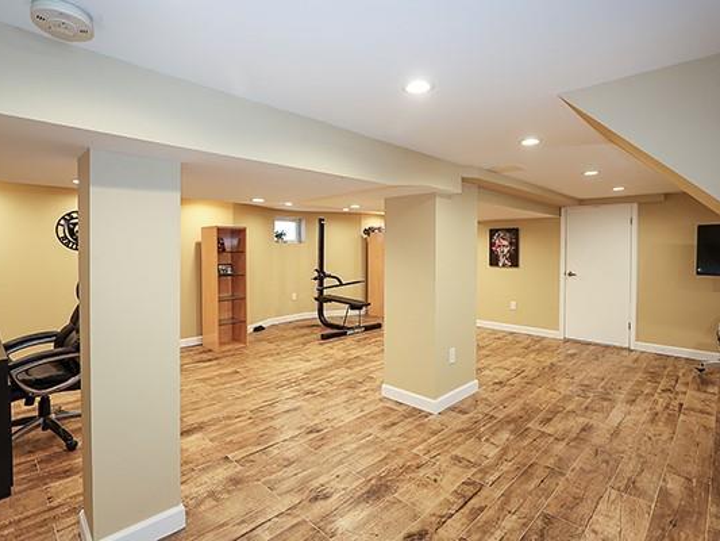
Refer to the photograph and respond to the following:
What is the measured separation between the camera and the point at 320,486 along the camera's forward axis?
2.44m

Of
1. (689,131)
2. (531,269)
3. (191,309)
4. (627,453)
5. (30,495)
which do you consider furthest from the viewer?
(531,269)

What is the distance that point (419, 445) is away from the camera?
296 cm

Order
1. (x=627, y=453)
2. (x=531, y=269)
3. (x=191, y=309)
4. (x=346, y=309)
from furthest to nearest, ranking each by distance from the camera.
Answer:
(x=346, y=309), (x=531, y=269), (x=191, y=309), (x=627, y=453)

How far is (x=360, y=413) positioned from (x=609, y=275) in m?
4.44

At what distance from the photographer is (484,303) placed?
7191 mm

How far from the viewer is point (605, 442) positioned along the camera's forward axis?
302 cm

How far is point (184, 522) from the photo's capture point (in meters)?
2.05

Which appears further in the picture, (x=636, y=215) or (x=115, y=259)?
(x=636, y=215)

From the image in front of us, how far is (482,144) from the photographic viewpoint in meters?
2.78

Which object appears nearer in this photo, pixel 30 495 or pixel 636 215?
pixel 30 495

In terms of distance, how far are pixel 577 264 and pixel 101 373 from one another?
20.5 feet

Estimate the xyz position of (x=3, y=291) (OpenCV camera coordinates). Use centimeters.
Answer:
(-353, 21, 391)

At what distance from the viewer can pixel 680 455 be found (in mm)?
2844

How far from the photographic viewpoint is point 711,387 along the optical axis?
4.18 m

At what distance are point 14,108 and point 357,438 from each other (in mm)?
2729

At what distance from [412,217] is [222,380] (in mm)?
2605

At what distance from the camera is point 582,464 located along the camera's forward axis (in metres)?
2.72

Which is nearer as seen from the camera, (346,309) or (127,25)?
(127,25)

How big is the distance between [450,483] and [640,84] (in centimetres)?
228

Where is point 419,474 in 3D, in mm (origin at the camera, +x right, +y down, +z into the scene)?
(374, 1288, 2582)

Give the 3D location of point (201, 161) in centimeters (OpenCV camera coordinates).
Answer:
(-79, -54, 199)

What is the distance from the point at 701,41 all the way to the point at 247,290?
19.0 feet
